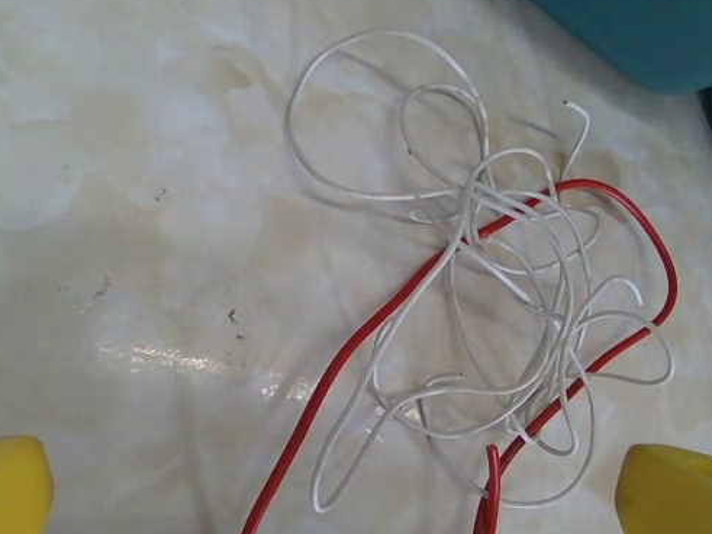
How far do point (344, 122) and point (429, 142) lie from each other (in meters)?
0.03

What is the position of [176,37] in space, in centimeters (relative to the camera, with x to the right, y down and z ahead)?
(-4.9, -6.2, 15.1)

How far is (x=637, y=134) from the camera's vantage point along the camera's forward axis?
24.9 centimetres

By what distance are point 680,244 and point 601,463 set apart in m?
0.11

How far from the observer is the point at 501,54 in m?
0.21

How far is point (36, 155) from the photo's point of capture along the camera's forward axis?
131mm

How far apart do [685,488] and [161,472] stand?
112 millimetres

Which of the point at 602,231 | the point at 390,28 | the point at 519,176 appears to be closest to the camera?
the point at 390,28

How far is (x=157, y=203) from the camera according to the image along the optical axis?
5.70 inches

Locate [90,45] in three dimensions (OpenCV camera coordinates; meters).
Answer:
(-0.067, -0.056, 0.140)

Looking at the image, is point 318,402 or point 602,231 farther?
point 602,231

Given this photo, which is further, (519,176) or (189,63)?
(519,176)

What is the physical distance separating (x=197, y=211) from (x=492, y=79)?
121mm

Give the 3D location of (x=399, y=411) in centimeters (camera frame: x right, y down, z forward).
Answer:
(1.3, 4.4, 17.5)

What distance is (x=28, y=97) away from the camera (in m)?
0.13

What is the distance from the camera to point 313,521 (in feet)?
0.52

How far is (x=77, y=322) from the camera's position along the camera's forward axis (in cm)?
13.3

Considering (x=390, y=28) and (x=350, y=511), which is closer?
(x=350, y=511)

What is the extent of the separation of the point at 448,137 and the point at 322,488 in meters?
0.12

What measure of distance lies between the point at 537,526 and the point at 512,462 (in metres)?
0.03

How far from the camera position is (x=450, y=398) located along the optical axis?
186 mm

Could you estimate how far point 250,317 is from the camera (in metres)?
0.15

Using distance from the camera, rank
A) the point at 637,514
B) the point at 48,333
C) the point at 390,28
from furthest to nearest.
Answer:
1. the point at 390,28
2. the point at 48,333
3. the point at 637,514
